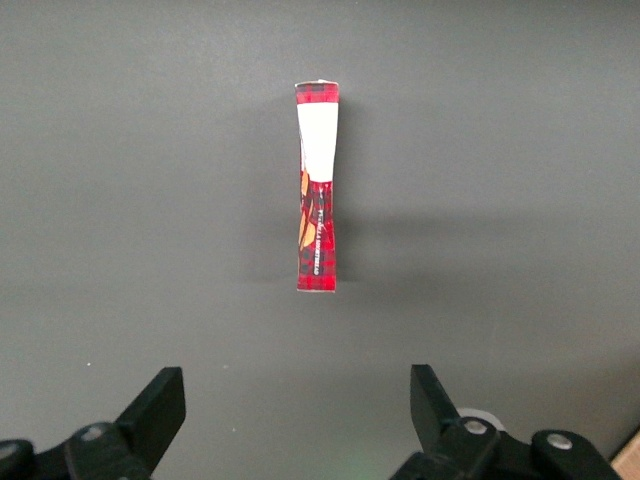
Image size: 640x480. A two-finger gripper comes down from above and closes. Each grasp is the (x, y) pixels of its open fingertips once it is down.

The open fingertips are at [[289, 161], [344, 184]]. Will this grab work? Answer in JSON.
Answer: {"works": true}

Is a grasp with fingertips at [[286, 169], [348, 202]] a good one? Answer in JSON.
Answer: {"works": true}

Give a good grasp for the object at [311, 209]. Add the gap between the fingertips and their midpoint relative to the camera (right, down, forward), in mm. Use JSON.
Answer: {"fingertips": [[291, 191], [341, 191]], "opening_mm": 53, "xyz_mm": [-7, -57, 409]}

